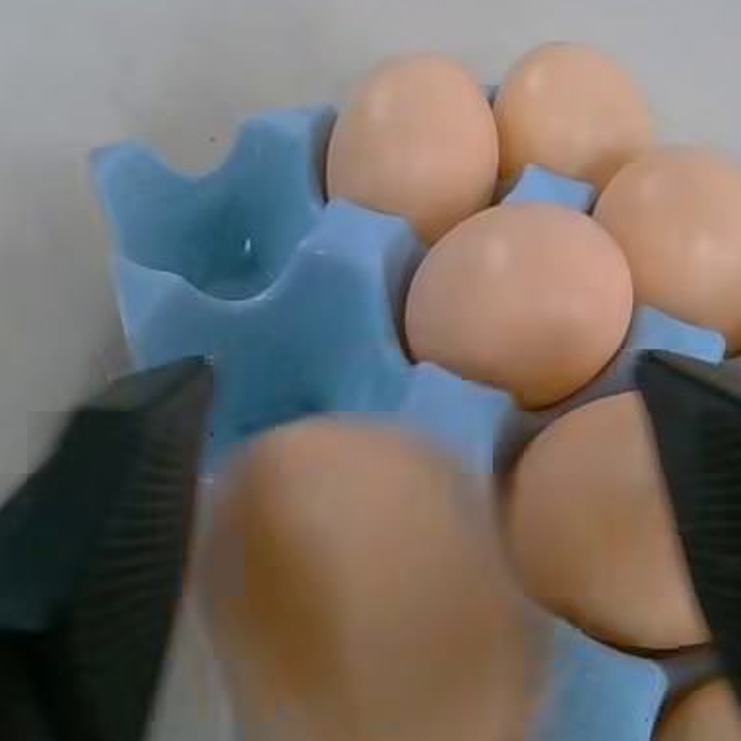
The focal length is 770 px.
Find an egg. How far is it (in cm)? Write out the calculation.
Position in the image: (522, 297)
Opposite edges: (430, 256), (623, 340)
Span in pixels = √((623 − 430)² + (340 − 256)²) = 210 px
Real span ≈ 4.0 cm
Distance = focal length × real span ÷ span in pixels = 770 × 4.0 ÷ 210 = 14.7 cm
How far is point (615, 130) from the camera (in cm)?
18.0
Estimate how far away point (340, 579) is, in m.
0.093
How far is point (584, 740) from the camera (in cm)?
9.9
